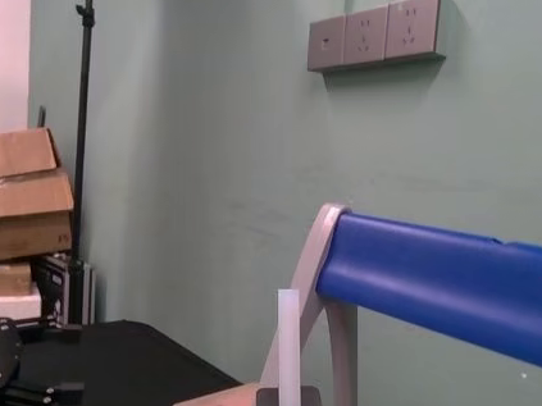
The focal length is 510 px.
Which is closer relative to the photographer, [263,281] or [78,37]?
[263,281]

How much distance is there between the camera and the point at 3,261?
1.751 meters

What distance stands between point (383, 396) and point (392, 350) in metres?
0.083

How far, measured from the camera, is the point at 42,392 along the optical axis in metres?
0.389

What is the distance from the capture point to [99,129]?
70.74 inches

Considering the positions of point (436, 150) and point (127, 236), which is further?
point (127, 236)

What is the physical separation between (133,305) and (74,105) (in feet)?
3.031

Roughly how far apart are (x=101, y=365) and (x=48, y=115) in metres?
1.900

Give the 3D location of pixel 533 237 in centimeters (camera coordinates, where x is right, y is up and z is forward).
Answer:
(34.3, -4.6, 66.6)

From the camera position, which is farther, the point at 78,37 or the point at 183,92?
the point at 78,37

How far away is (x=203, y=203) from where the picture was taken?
1.272 metres

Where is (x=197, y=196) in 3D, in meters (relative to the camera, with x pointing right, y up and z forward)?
(-0.188, 0.016, 1.294)

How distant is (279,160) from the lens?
3.450ft

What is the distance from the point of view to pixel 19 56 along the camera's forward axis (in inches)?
97.63

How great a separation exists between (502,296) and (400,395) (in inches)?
22.33

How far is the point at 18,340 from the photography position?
427 mm

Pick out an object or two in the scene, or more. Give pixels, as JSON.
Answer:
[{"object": "stirring rod", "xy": [288, 369]}]

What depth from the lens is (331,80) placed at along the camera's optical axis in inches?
37.14
